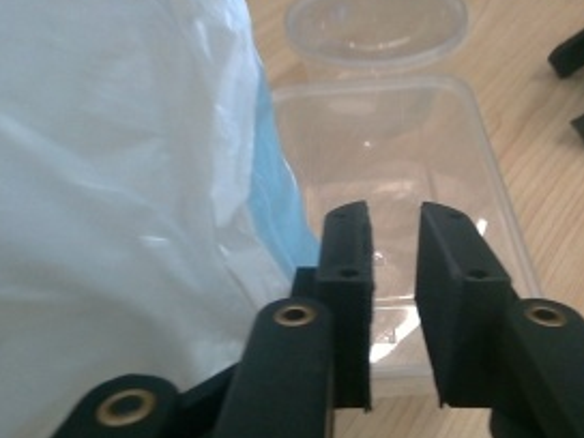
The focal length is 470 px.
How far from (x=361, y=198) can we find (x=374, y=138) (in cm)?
5.2

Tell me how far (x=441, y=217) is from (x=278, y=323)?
4.6cm

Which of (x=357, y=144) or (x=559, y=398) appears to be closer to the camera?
(x=559, y=398)

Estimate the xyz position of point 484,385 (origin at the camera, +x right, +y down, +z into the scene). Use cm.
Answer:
(3.3, 2.9, 7.7)

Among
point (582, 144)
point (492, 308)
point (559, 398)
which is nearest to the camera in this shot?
point (559, 398)

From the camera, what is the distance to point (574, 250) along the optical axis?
24.0cm

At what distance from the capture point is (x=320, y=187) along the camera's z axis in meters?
0.300

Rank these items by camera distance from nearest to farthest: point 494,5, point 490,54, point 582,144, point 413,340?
point 413,340 < point 582,144 < point 490,54 < point 494,5

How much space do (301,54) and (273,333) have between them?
0.259m

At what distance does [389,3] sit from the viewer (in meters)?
0.338

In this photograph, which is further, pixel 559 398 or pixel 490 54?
pixel 490 54

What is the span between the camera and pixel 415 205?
0.920 feet

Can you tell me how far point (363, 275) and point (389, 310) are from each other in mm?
166

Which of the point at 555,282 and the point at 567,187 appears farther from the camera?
the point at 567,187

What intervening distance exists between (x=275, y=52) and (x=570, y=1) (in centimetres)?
27.8

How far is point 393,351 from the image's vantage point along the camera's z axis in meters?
0.221

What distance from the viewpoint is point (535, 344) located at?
0.199 feet

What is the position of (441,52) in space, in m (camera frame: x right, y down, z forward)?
(0.085, -0.095, 0.260)

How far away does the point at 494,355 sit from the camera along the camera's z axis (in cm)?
7.5

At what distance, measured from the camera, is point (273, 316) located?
73 millimetres

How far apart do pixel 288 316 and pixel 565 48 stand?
34.6 centimetres

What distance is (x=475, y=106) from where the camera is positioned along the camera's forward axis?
234mm

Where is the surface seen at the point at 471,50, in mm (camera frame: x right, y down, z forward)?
(151, -143, 380)
